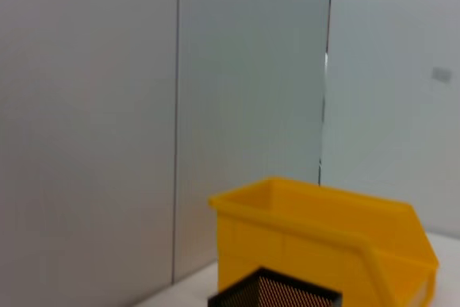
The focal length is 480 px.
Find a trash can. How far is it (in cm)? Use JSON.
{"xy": [322, 243], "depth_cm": 46.5}
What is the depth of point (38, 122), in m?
0.426
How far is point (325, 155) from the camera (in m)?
0.928
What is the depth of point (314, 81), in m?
0.878
